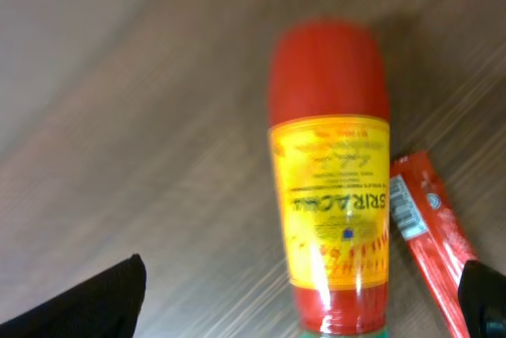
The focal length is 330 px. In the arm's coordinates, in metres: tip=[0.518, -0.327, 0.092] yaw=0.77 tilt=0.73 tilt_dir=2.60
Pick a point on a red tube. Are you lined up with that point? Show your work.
Red tube: at (328, 96)
Going straight down, the gripper lands at: (330, 266)
Offset right in the image ≈ 0.002 m
Offset up in the image ≈ 0.079 m
Image right, in the arm's axes = (cos(yaw), sin(yaw)) = (cos(0.77), sin(0.77)) = (0.718, 0.696)
Image up, in the arm's axes = (-sin(yaw), cos(yaw)) = (-0.696, 0.718)
Move = offset right · image right + offset up · image up = 0.002 · (0.718, 0.696) + 0.079 · (-0.696, 0.718) = (-0.054, 0.058) m
Target = tip + move = (0.518, -0.327) + (-0.054, 0.058) = (0.464, -0.269) m
Length of the move = √((-0.054)² + 0.058²) = 0.079 m
Lined up (within 0.02 m)? 0.079 ≥ 0.02, so no
